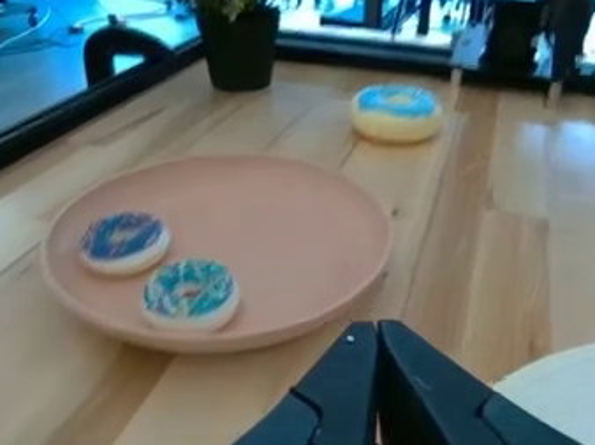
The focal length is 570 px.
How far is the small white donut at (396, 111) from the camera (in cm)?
50.6
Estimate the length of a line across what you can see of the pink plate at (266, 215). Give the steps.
Actual span ≈ 18.7 cm
Edge pixels: (43, 259), (388, 249)
Span in pixels = √((388 − 43)² + (259 − 249)²) = 345 px
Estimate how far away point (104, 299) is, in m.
0.29
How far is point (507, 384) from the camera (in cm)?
26.5
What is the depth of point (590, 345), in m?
0.29
